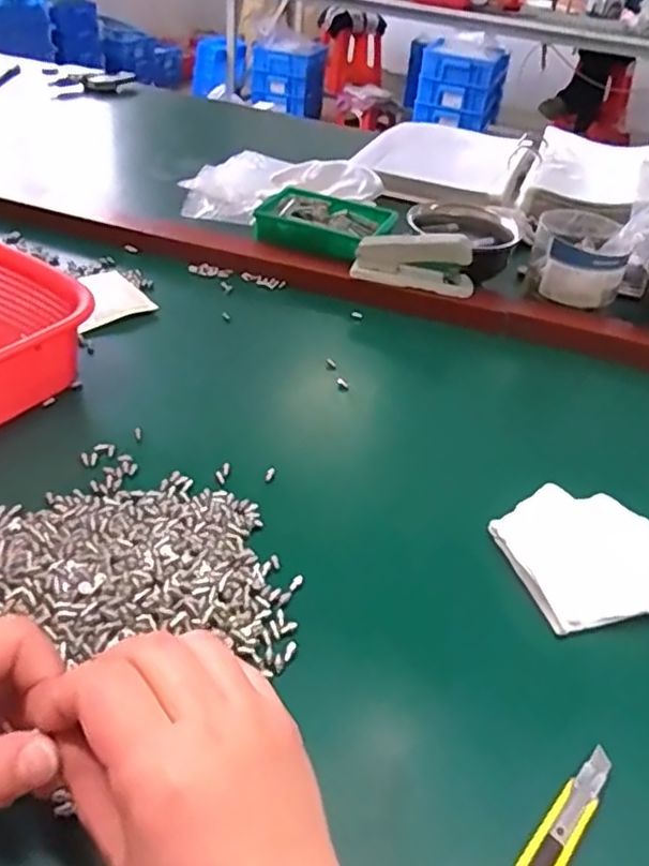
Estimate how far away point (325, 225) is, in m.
0.753
